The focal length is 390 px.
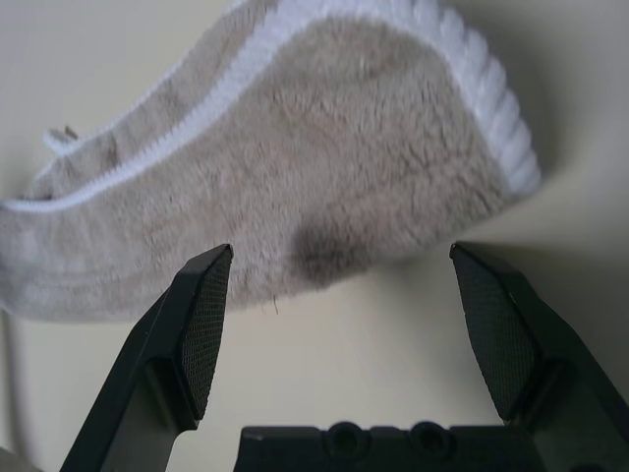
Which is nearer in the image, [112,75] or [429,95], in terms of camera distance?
[429,95]

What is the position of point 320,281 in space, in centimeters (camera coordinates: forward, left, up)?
(17.5, -0.5, -2.1)

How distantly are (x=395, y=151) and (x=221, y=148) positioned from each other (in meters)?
0.09

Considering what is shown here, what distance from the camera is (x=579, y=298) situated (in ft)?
0.40

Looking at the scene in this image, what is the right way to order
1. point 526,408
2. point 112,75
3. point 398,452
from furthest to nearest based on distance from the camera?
point 112,75, point 526,408, point 398,452

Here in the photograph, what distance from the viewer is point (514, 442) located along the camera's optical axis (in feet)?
0.20

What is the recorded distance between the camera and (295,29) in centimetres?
15.0

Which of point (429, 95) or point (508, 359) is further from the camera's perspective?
point (429, 95)

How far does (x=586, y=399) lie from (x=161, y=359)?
8.1cm

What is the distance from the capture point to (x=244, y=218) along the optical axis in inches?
7.25

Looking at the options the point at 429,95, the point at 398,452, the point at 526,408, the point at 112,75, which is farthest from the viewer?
the point at 112,75

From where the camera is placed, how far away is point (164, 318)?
0.09 m

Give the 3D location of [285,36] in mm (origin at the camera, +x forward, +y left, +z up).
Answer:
(154, 10, 79)

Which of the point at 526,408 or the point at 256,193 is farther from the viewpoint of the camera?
the point at 256,193

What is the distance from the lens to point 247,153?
17.8 cm

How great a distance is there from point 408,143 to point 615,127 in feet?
0.20

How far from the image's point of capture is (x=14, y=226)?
0.29 m

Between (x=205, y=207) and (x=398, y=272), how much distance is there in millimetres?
102

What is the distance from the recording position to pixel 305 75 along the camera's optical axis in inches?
5.89

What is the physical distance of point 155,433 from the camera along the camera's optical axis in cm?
8.1

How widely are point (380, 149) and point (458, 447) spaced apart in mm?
102

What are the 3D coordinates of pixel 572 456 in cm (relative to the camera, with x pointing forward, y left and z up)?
(7.3, -5.0, -4.2)

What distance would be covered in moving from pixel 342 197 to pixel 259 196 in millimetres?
43
